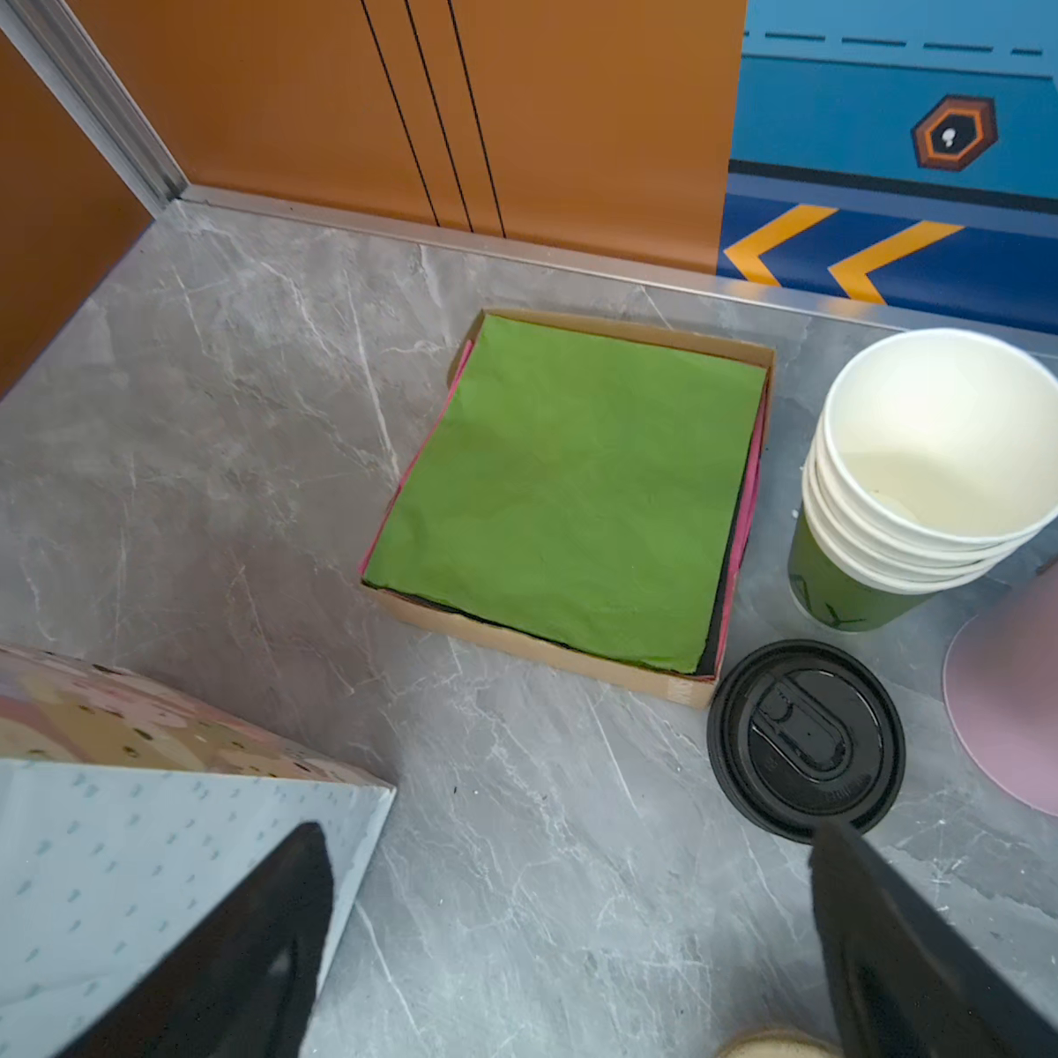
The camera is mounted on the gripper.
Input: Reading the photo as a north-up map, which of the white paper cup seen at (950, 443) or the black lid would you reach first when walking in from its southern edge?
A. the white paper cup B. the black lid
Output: B. the black lid
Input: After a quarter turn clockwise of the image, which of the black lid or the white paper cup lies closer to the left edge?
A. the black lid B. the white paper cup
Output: A. the black lid
